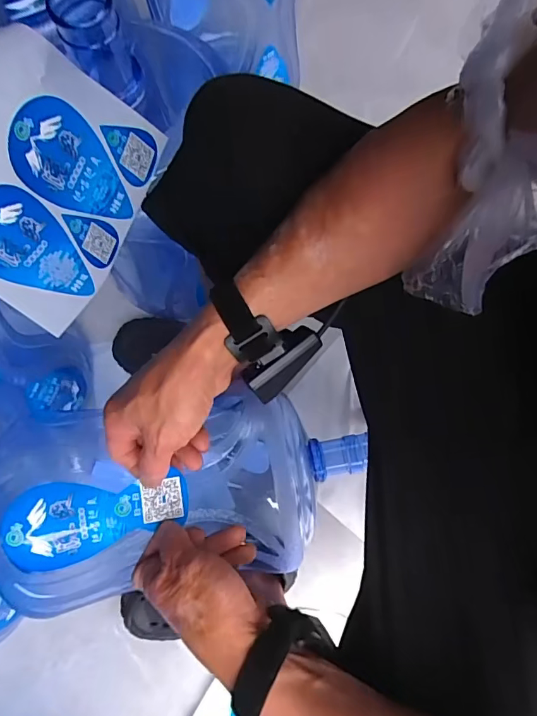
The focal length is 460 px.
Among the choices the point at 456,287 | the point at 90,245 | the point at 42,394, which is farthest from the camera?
the point at 42,394

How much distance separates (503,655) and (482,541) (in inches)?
3.04

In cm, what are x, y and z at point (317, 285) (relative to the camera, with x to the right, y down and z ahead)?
(3.6, -5.2, 32.8)

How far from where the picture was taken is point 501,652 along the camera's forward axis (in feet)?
1.07

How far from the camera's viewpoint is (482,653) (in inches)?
13.00

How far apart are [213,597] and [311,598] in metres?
0.53

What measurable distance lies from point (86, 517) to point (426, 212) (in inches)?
18.52

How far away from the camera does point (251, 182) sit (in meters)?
0.43

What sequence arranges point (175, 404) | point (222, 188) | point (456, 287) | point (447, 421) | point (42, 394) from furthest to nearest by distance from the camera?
point (42, 394) → point (222, 188) → point (447, 421) → point (175, 404) → point (456, 287)

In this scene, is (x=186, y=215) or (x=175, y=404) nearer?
(x=175, y=404)

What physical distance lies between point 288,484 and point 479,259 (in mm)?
413

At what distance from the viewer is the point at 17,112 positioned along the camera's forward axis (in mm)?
479

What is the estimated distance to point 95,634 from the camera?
0.74m

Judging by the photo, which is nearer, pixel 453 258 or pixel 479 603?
pixel 453 258

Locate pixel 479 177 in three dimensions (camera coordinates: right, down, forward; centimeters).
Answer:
(13.0, -11.0, 27.8)

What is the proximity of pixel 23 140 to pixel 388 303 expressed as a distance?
40.8 centimetres

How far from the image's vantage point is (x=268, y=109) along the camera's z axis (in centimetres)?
38.3

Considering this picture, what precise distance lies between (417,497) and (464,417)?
78 mm

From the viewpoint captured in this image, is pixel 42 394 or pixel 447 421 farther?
pixel 42 394

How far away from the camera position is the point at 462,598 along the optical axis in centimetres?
34.8

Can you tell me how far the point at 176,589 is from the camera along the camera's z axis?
31.2cm

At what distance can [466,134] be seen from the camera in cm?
27.4

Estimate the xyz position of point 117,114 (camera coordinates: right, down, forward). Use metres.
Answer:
(-0.144, -0.233, 0.447)
